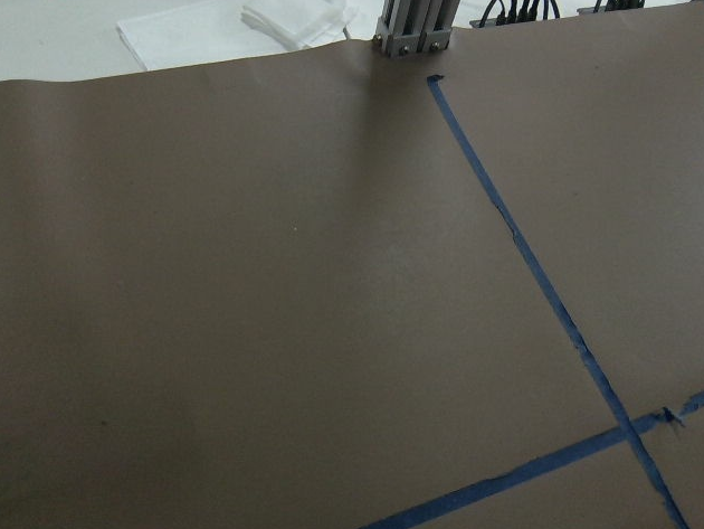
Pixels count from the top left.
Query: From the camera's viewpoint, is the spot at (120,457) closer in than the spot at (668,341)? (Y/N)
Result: Y
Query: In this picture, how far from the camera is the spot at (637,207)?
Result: It's about 45.4 centimetres away.
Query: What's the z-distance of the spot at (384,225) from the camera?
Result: Roughly 41.1 centimetres.
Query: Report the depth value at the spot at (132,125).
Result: That's 42.4 centimetres.
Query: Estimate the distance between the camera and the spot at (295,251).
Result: Depth: 39.0 centimetres.
